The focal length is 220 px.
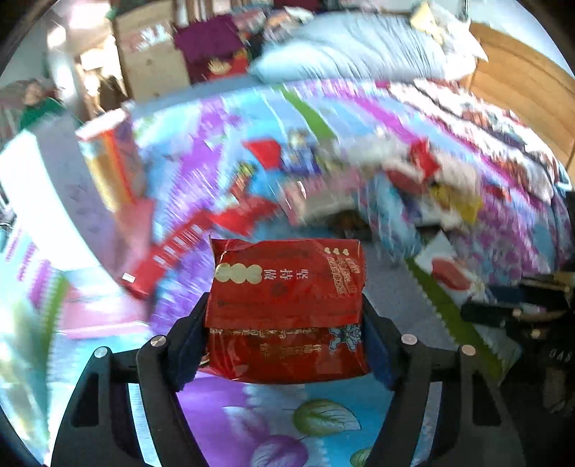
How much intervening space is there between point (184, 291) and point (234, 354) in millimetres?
115

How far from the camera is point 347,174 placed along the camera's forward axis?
8.85 inches

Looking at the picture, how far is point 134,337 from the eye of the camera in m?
0.146

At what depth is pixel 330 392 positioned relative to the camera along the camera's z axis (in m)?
0.128

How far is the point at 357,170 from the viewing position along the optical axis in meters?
0.227

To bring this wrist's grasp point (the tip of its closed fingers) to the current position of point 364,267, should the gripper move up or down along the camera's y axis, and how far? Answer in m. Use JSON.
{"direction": "up", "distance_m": 0.020}

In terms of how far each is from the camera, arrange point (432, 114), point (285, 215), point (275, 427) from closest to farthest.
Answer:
point (275, 427)
point (285, 215)
point (432, 114)

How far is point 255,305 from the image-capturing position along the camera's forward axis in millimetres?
95

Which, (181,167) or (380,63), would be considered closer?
(181,167)

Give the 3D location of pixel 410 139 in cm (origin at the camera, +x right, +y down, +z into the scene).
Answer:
(26.4, -21.3, 38.3)

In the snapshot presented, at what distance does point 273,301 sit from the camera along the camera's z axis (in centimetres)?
9.7

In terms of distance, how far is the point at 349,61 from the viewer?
61.6cm

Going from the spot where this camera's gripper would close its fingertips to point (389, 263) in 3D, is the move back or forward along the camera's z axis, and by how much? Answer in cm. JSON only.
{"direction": "forward", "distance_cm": 6.5}

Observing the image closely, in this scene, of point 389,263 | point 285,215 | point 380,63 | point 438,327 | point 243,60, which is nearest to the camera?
point 438,327

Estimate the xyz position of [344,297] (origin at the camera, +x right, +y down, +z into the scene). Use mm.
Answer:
(28, 27, 100)

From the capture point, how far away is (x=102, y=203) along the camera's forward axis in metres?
0.157

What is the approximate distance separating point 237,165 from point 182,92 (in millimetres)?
828

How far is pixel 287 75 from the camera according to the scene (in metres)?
0.666

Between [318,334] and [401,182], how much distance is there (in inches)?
7.68

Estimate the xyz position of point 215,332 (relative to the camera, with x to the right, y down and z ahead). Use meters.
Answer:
(-0.032, 0.041, 0.088)

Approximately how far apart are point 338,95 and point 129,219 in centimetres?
64.4

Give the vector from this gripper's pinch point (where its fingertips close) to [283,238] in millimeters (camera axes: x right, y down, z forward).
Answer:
(-3, -36, 90)

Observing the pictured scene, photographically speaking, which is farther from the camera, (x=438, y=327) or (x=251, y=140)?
(x=251, y=140)

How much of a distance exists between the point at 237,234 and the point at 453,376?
7.76 inches

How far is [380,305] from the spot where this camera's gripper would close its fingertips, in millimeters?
92

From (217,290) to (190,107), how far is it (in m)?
0.695

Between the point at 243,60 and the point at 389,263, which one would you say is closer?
the point at 389,263
